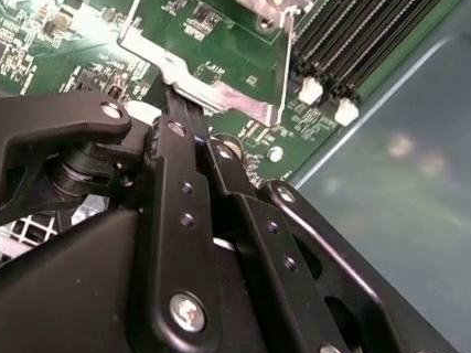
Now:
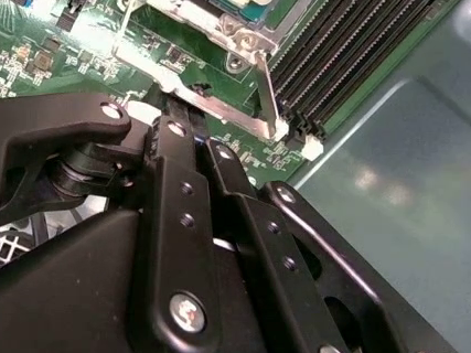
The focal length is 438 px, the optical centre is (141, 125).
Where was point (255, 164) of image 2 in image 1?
[282, 134]
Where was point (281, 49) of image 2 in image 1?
[315, 5]
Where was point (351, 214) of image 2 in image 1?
[390, 179]
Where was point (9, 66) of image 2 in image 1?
[27, 27]
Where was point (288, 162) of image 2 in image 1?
[317, 131]
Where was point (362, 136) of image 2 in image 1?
[399, 99]
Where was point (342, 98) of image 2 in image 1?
[377, 60]
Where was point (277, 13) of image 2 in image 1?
out of view
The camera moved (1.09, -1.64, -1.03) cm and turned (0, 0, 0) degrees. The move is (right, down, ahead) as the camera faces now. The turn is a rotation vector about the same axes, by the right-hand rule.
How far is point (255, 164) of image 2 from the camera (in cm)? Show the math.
Match in image 1: (282, 134)
Lens distortion: small
Corrected for the turn = (282, 134) rotated by (0, 0, 0) degrees = (282, 134)
Parallax in y = 134 - 164 = -30 px
Pixels from centre = 134 - 125 = 9 px
Depth = (focal length * move down - pixels from centre * move ahead) / parallax = (438 * (-1.64) - 9 * (-1.03)) / (-30) = (-718.32 - (-9.27)) / (-30) = -709.05 / (-30) = 23.6 cm
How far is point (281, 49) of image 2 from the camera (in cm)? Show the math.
Match in image 1: (315, 5)
Lens distortion: small
Corrected for the turn = (315, 5) rotated by (0, 0, 0) degrees = (315, 5)
Parallax in y = 5 - 49 = -44 px
Pixels from centre = 5 - 125 = -120 px
Depth = (focal length * move down - pixels from centre * move ahead) / parallax = (438 * (-1.64) - (-120) * (-1.03)) / (-44) = (-718.32 - 123.6) / (-44) = -841.92 / (-44) = 19.1 cm
